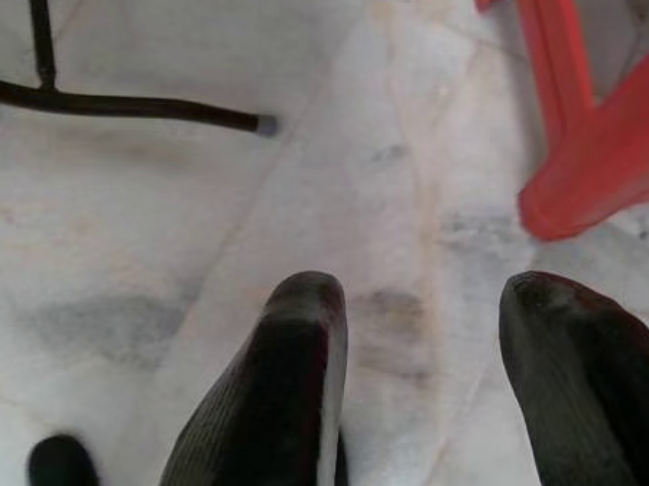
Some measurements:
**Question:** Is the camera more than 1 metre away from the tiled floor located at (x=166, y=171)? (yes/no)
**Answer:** No

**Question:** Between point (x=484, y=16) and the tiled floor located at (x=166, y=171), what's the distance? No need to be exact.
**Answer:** Approx. 0.43 metres

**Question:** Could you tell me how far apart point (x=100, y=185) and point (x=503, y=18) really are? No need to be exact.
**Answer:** Approx. 0.53 metres

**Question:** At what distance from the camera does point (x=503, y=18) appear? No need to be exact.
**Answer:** Approx. 0.71 metres

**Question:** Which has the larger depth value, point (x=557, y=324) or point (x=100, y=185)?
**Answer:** Point (x=100, y=185)

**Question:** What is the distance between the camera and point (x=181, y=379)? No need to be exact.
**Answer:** Approx. 0.66 metres

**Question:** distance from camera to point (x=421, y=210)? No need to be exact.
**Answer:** Approx. 0.68 metres

